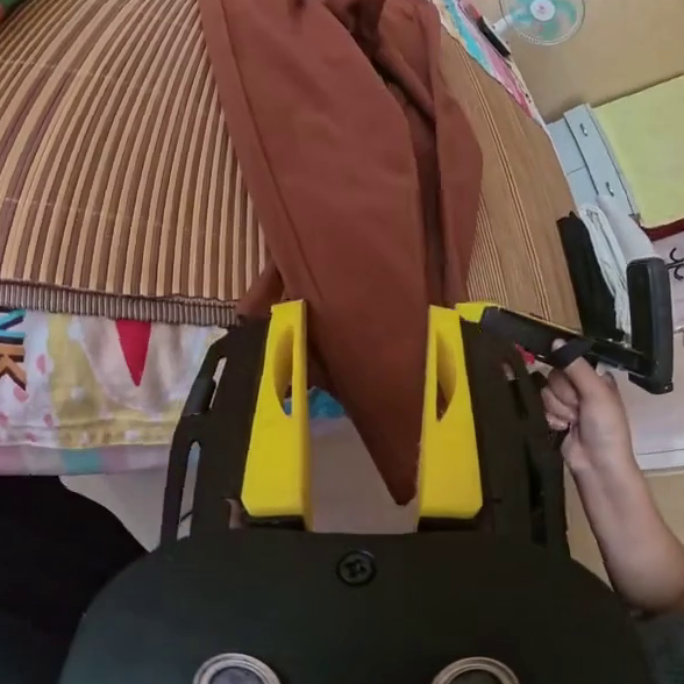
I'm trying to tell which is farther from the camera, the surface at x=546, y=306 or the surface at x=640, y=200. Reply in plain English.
Between the surface at x=546, y=306 and the surface at x=640, y=200, the more distant from the lens is the surface at x=640, y=200.
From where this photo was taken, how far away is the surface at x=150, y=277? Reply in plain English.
Seen from the camera, the surface at x=150, y=277 lies at a depth of 195 mm.
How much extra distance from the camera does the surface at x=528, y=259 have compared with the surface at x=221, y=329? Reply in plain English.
The depth of the surface at x=528, y=259 exceeds that of the surface at x=221, y=329 by 383 mm.
